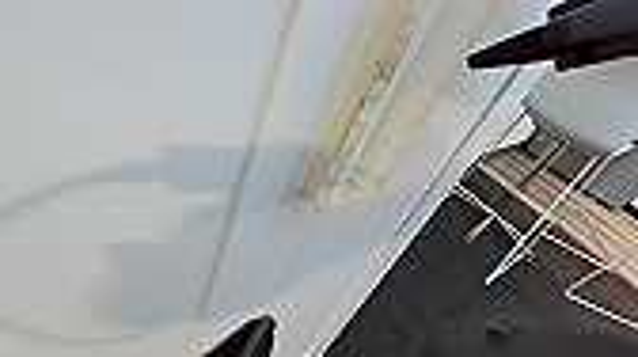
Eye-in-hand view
[request] Estimate the distance that separates pixel (x=480, y=119) and pixel (x=601, y=290). Measure in metres.
[reply] ~2.19 m
[request] Quick one: depth of pixel (x=601, y=290) in metres?
[reply] ~1.99 m
[request] Can you tell if pixel (x=556, y=127) is closer to the camera than pixel (x=529, y=275)? (Y/N)
[reply] Y
[request] How far back from the lens is pixel (x=355, y=324) in metres?
[reply] ~1.30 m
